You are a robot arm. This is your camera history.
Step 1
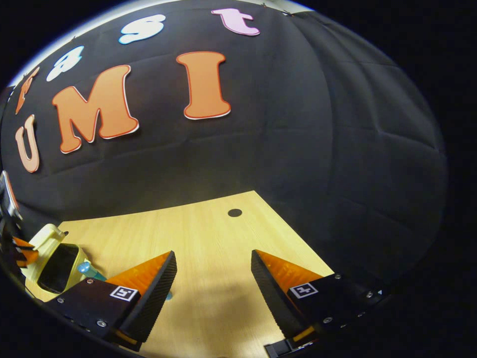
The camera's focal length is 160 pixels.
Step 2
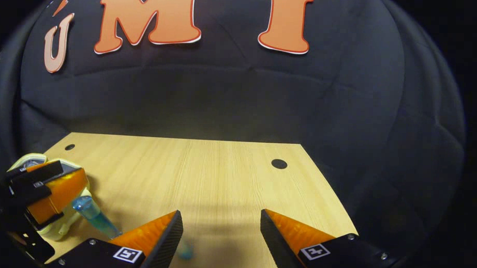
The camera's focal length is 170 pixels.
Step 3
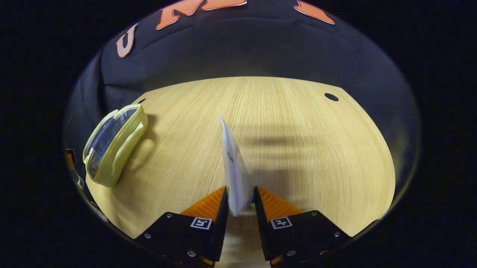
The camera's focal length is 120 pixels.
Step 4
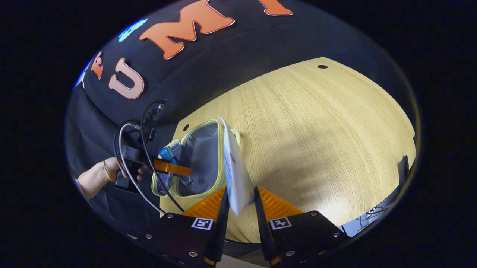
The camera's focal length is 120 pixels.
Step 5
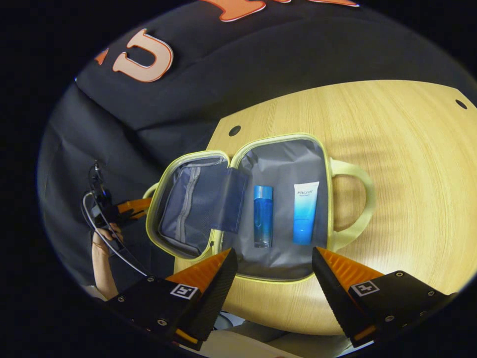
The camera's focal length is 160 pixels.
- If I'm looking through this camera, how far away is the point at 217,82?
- Roughly 442 mm from the viewpoint.
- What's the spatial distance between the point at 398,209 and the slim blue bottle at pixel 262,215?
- Approximately 264 mm.
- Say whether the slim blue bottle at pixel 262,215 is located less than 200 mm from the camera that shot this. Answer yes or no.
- No.
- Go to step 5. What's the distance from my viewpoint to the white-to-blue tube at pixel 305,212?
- Approximately 246 mm.
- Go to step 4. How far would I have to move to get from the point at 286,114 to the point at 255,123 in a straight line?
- It's about 113 mm.
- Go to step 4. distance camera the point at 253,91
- It's roughly 536 mm from the lens.
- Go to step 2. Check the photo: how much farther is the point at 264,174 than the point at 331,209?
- 117 mm more distance.
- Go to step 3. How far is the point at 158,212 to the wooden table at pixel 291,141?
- approx 273 mm
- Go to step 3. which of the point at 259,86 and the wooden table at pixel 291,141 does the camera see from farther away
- My answer is the point at 259,86.
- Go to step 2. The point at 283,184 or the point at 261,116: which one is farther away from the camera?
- I'd go with the point at 261,116.
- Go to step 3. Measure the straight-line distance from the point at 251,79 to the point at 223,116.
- About 245 mm.
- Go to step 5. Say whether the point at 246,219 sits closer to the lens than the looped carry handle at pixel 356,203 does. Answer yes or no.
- No.
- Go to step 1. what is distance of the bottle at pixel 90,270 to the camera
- Maybe 160 mm.
